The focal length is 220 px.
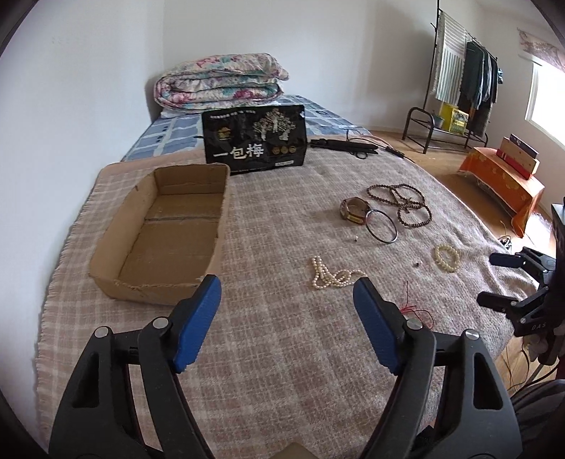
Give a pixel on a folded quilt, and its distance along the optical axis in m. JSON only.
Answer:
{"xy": [220, 81], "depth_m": 0.938}

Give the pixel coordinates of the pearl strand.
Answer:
[334,277]

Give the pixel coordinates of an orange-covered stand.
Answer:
(499,178)

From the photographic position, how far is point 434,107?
62.32 inches

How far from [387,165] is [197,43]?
1497 mm

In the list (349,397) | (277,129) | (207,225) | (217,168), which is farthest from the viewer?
(277,129)

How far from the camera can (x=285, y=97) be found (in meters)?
1.372

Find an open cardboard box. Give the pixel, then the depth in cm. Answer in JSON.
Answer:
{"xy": [165, 235], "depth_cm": 32.3}

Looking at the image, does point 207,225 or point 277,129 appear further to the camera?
point 277,129

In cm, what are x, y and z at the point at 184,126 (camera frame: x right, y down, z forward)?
(-43.2, -44.9, 82.5)

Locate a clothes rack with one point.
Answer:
[459, 78]

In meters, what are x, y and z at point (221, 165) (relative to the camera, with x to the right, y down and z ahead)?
(-0.110, -0.115, 0.377)

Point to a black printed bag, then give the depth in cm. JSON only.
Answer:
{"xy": [255, 138], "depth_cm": 45.1}

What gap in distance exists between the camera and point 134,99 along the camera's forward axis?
2.225ft

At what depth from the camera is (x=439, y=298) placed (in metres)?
0.254

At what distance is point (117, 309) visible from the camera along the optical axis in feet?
0.723

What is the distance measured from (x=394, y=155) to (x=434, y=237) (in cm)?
38.4

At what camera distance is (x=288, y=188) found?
43.9 cm

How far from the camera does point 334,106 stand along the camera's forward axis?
1.681 metres

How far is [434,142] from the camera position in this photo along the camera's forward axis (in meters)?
1.906

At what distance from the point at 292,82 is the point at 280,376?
5.939 ft

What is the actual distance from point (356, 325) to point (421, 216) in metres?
0.293

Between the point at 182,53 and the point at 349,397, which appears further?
the point at 182,53
